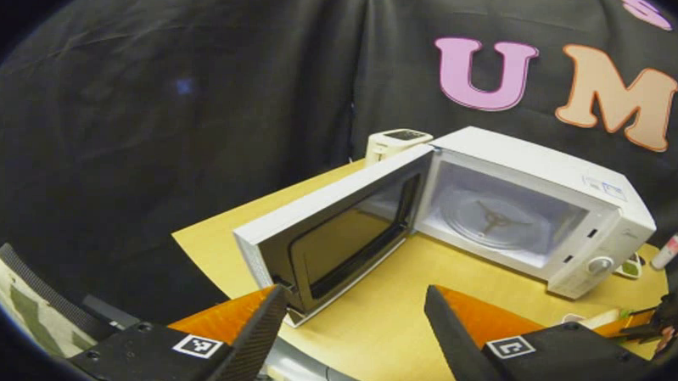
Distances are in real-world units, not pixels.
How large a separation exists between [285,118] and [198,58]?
36.0 cm

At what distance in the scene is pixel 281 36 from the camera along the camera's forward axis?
675mm

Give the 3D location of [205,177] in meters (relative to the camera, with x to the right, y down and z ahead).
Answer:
(-0.395, -0.043, 0.733)

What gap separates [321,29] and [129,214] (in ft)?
2.856

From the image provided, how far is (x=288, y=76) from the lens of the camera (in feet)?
2.509

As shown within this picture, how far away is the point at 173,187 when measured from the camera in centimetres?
67.2

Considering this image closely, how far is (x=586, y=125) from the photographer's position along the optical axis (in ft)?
1.512

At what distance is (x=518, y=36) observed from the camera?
0.504 m

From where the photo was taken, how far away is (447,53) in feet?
2.232

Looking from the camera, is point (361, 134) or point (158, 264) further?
point (361, 134)

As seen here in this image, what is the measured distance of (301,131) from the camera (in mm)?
899

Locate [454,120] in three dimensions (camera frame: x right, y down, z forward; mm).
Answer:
(352, -249, 756)

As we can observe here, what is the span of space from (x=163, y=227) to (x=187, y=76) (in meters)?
0.490

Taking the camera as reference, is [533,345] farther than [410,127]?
No

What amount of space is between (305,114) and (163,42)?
0.542 metres

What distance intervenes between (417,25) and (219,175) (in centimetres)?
82.9

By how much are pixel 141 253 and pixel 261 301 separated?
79.4cm

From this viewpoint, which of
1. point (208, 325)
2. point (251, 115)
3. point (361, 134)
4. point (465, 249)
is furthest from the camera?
point (361, 134)

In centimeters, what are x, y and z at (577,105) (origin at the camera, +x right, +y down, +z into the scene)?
(60.8, -25.6, 46.2)

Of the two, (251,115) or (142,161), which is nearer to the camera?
(142,161)

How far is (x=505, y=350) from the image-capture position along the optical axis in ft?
0.208

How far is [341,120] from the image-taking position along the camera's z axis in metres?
0.995

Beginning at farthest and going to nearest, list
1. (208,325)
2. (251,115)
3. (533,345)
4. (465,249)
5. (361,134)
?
(361,134) > (251,115) > (465,249) > (208,325) > (533,345)
